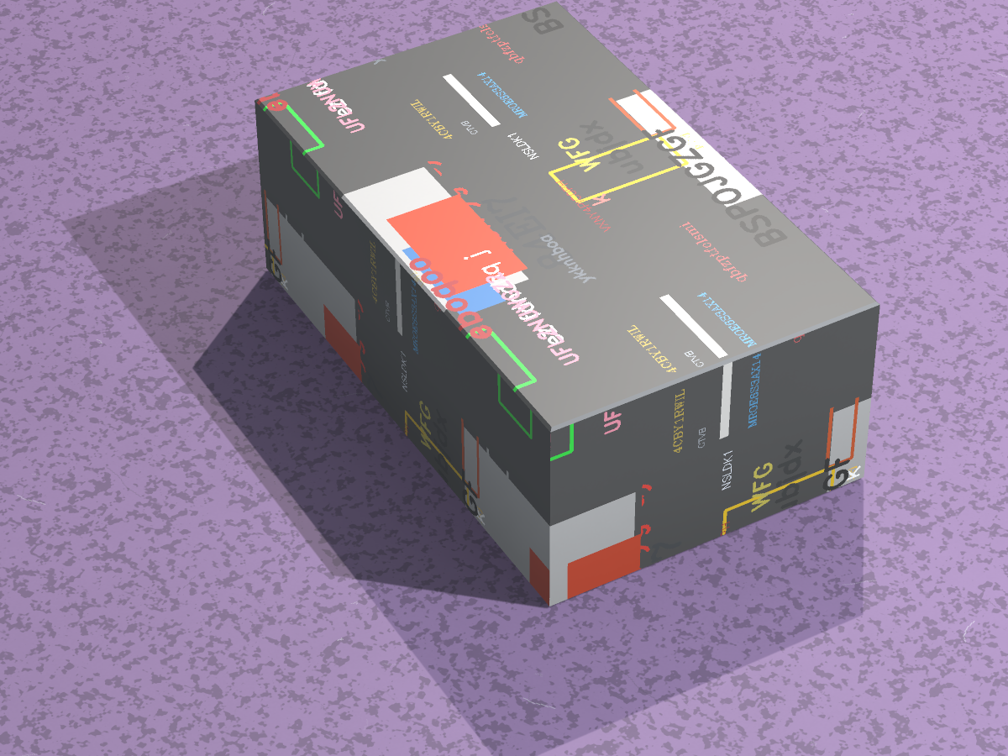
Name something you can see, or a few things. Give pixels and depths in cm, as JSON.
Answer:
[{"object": "box", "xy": [565, 296], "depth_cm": 81.5}]

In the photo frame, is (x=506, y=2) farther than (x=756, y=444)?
Yes

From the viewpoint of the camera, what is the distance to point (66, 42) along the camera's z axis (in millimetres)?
1018

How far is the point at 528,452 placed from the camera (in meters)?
0.792

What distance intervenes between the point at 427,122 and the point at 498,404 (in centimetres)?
11.2

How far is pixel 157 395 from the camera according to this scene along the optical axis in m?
0.882

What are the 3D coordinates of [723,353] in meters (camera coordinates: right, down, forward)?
(0.057, -0.006, 0.797)

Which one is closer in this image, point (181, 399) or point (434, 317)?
point (434, 317)

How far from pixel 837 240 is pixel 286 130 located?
0.176 m

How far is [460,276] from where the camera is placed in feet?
2.695

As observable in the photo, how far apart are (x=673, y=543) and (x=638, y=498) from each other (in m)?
0.024

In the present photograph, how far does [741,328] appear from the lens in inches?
31.66

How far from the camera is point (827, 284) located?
81.8 cm

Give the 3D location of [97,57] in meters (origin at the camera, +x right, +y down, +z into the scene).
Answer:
(-0.133, -0.105, 1.011)

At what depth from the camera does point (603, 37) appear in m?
1.019

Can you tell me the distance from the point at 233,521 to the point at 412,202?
10.0cm

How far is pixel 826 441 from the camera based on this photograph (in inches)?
32.86

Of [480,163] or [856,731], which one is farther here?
[480,163]
